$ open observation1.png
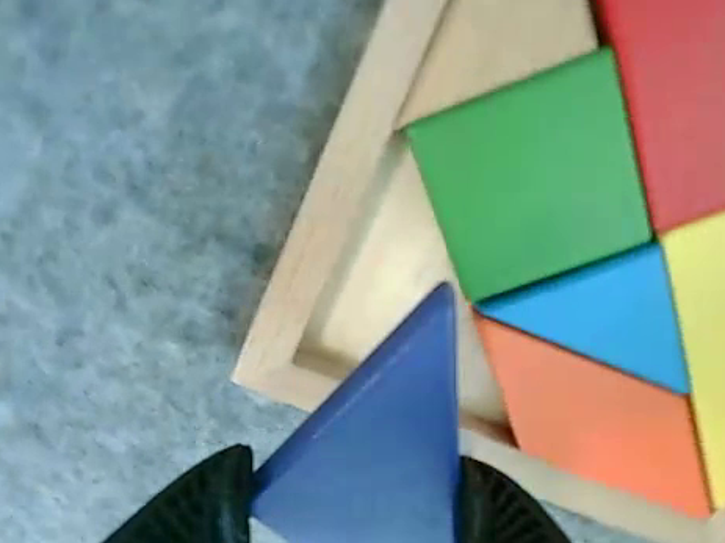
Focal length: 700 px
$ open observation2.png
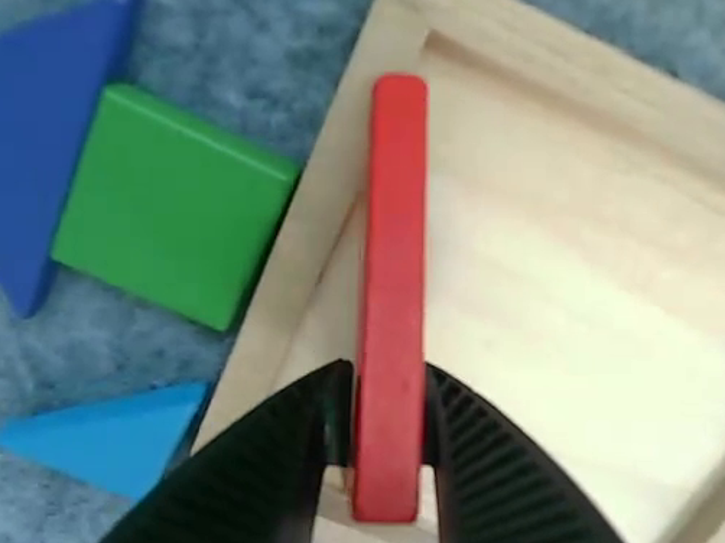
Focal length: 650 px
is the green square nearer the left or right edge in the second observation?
left
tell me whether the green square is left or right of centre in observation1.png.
right
